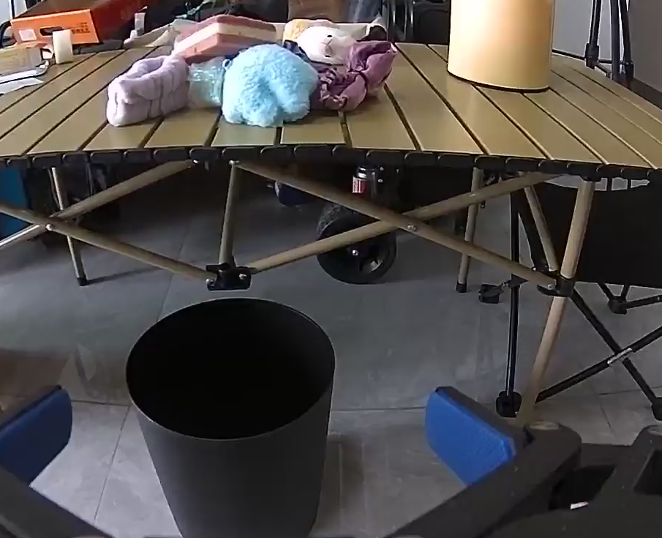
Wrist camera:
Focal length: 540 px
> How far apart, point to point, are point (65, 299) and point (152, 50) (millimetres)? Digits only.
560
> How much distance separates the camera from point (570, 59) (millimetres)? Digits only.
881
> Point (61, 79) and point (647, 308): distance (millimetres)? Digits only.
1248
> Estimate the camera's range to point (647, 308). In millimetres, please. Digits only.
1093
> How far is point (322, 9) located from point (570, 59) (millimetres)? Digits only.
496
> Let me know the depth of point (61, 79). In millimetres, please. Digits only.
705
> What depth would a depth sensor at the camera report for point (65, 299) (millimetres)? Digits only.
1065
